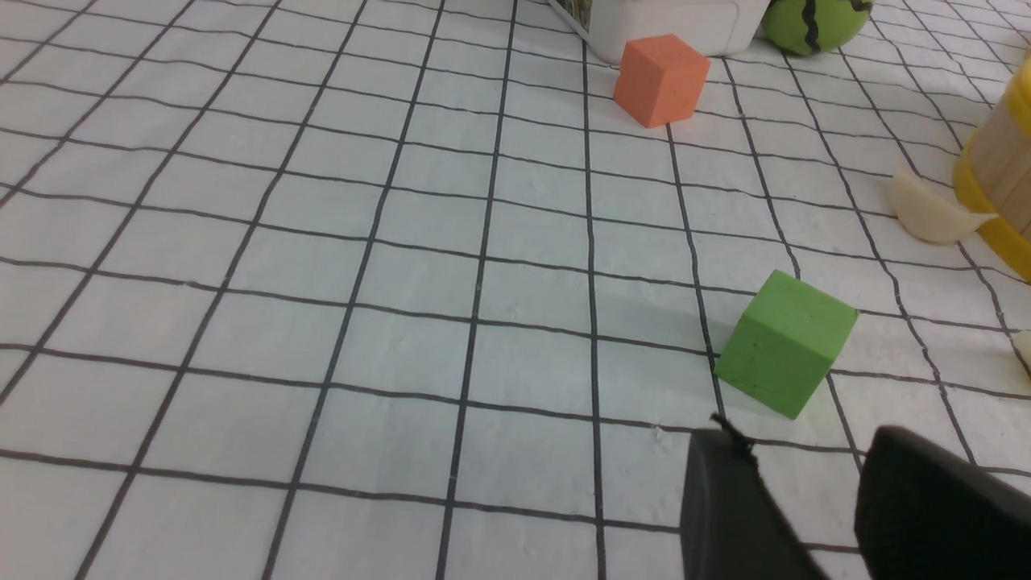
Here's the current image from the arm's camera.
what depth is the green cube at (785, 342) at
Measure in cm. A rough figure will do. 27
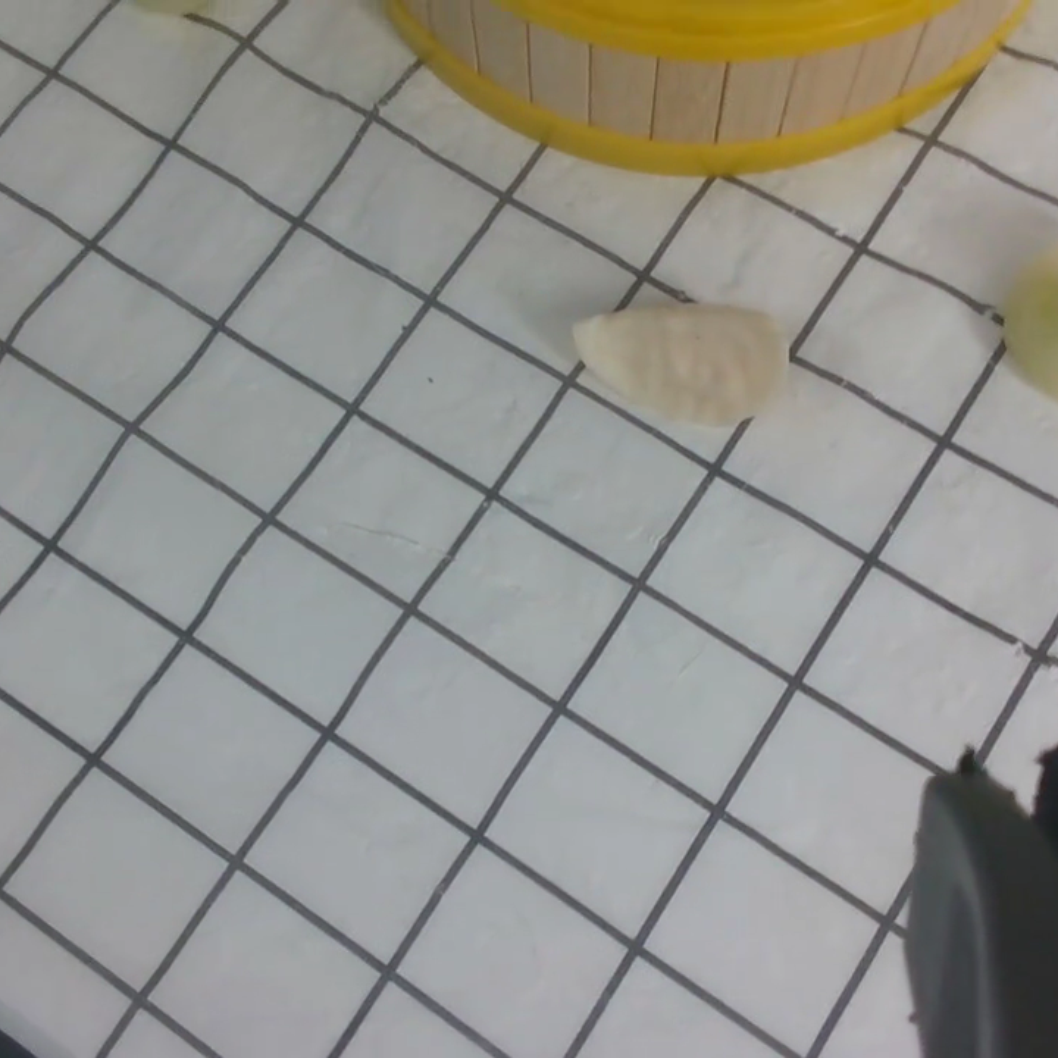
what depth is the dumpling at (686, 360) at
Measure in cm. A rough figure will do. 36
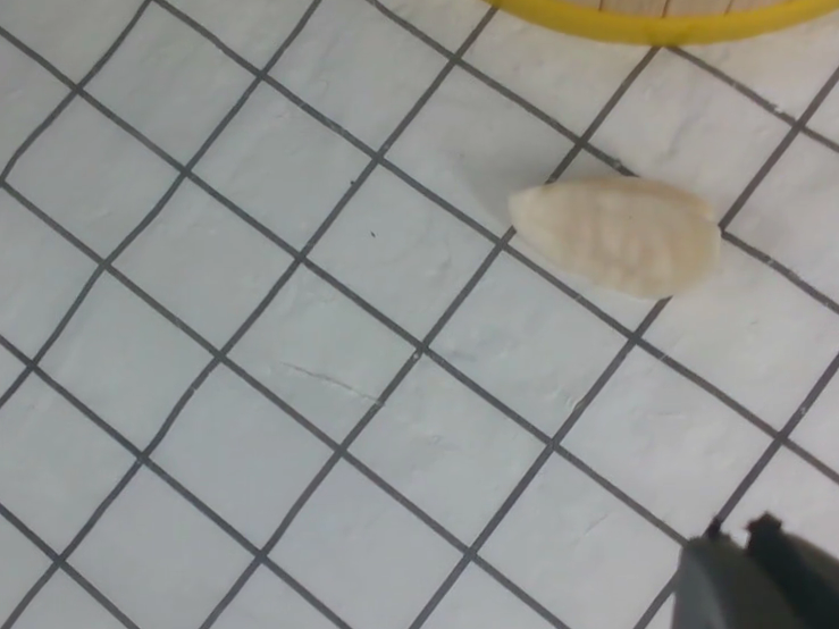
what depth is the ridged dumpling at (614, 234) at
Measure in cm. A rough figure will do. 29
